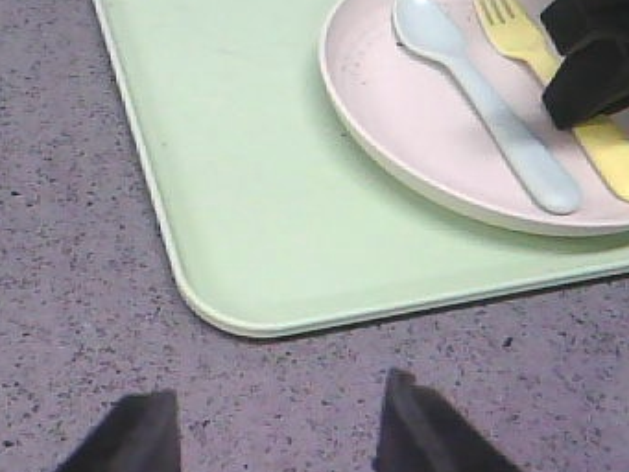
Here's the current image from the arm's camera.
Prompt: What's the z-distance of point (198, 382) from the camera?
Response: Its depth is about 33.3 centimeters.

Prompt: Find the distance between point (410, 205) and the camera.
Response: Point (410, 205) sits about 40.8 centimeters away.

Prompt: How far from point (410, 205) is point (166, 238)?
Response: ~11.5 centimeters

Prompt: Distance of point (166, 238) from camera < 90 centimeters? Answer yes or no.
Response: yes

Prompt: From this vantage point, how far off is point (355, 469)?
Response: Close to 32.0 centimeters.

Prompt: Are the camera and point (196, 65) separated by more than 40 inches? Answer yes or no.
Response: no

